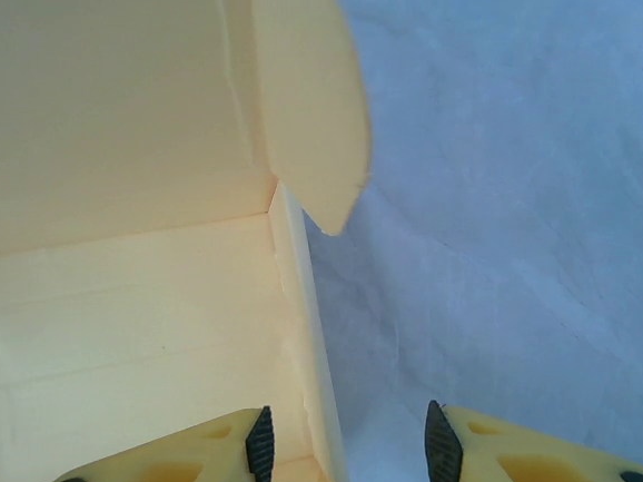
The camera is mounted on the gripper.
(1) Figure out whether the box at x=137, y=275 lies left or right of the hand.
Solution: It's left for the box at x=137, y=275.
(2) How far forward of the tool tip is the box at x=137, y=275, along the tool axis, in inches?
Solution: Approximately 3.3 inches.
